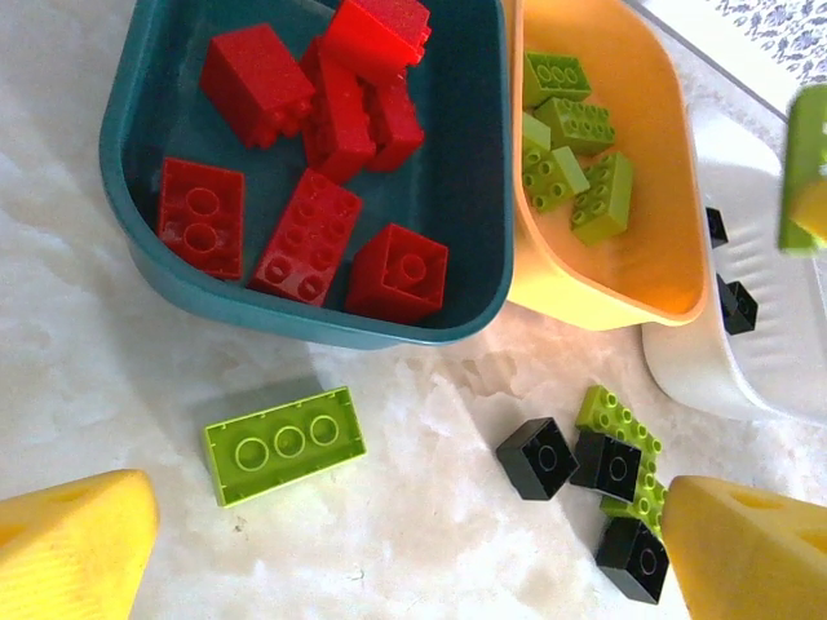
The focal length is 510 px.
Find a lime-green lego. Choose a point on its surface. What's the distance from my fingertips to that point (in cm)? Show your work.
Where the fingertips would meet: pixel (409, 499), depth ~ 9.4 cm
Lime-green lego: pixel (262, 451), depth ~ 20.4 cm
Ahead = object depth - fingertip depth = 20.4 - 9.4 = 11.0 cm
Right of the fingertips ~ -5.8 cm
Down from the fingertips ~ 2.1 cm
Distance = sqrt(ahead**2 + right**2 + down**2) = sqrt(11.0**2 + (-5.8)**2 + 2.1**2) = 12.6 cm
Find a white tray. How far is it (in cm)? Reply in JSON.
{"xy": [768, 371], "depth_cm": 41.8}
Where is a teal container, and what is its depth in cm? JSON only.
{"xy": [452, 194], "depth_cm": 27.4}
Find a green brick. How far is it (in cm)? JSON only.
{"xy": [549, 76], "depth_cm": 36.5}
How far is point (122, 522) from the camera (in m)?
0.08
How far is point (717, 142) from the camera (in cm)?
43.1
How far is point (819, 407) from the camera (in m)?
0.37
